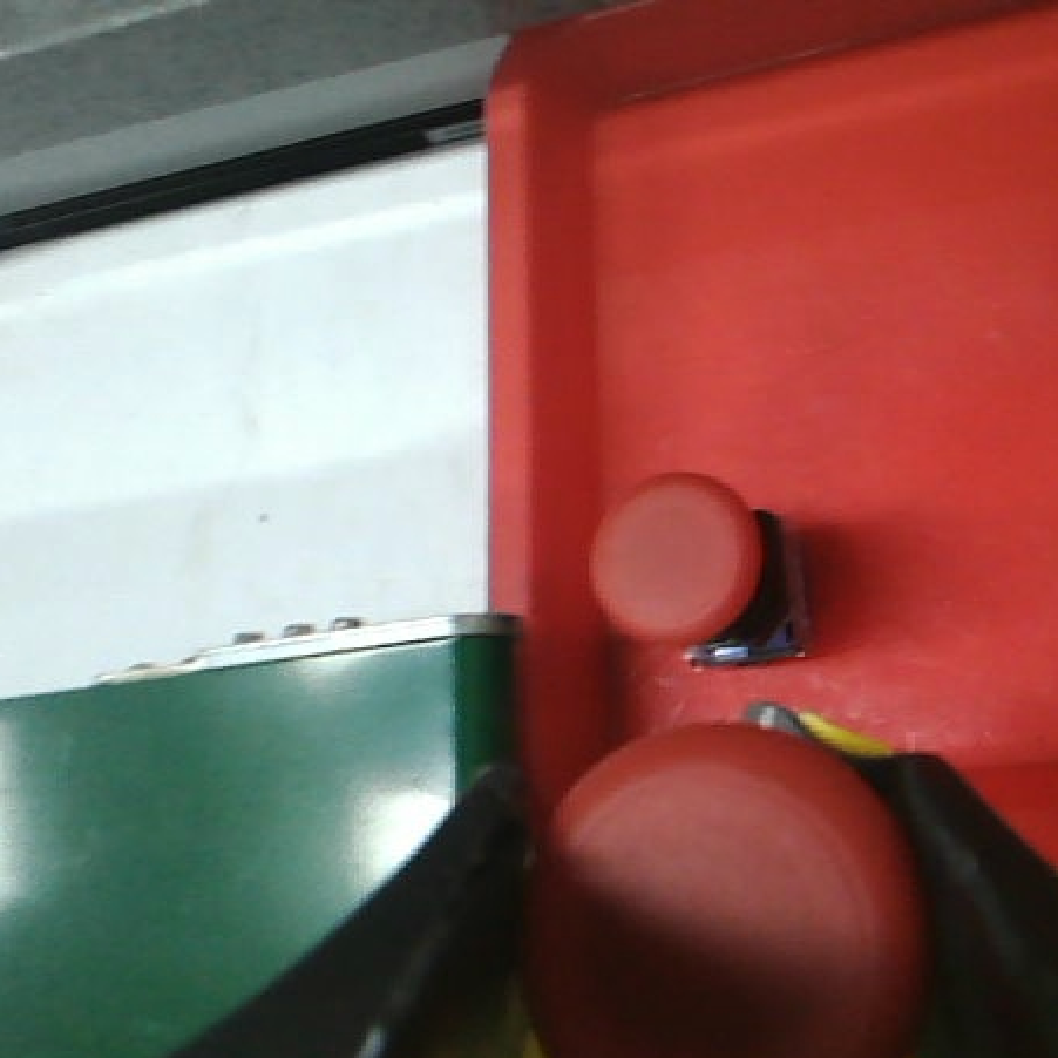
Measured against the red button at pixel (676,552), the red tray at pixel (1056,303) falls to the right in the image.
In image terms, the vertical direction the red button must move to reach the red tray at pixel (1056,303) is up.
